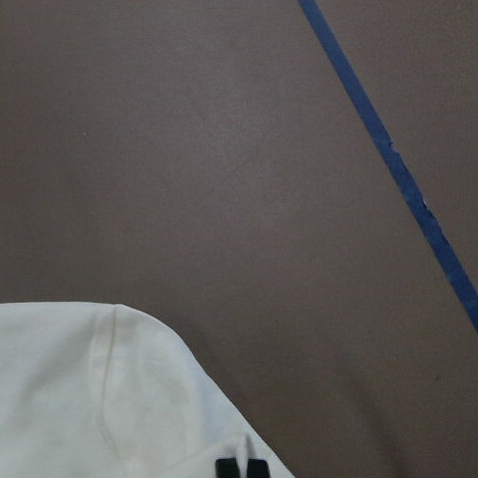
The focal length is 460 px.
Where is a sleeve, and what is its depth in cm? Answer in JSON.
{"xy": [171, 422], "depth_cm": 23.2}
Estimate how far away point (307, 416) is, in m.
0.23
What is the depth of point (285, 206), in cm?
26.3
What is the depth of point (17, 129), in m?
0.29
